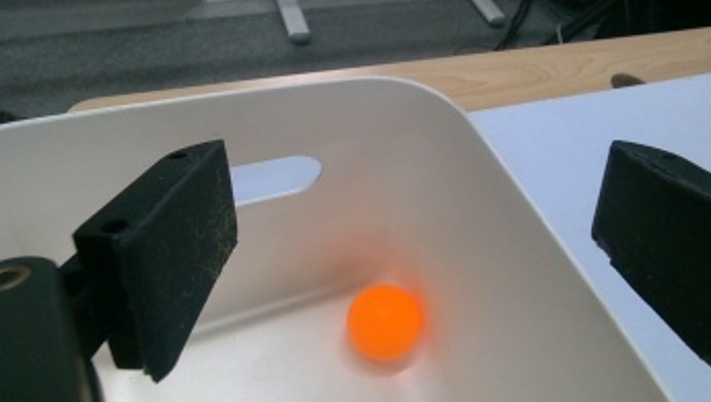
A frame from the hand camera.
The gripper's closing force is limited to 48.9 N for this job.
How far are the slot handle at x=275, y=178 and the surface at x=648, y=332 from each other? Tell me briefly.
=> Around 27.3 centimeters, point to point.
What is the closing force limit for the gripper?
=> 48.9 N
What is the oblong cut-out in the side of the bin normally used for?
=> Gripping and carrying the bin
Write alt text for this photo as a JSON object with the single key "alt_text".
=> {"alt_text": "Black gripper fingers over a white plastic bin with a bright orange ball in its corner"}
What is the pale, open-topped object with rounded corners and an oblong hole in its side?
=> A plastic bin
